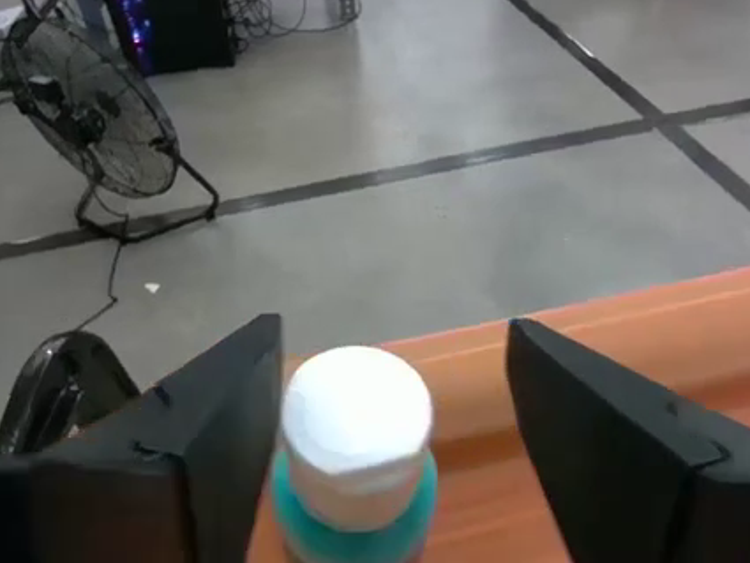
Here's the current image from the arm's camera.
grip width for the white cap near <357, 415> = 2.2 cm
the white cap near <357, 415> depth estimate = 8.9 cm
